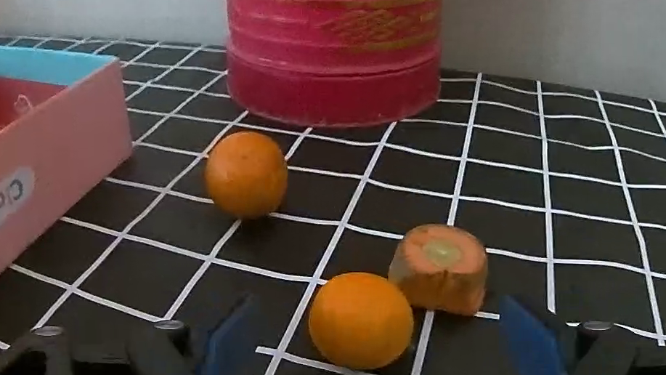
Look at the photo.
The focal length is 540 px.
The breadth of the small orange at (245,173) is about 3.6 cm.
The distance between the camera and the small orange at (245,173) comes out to 22.1 cm.
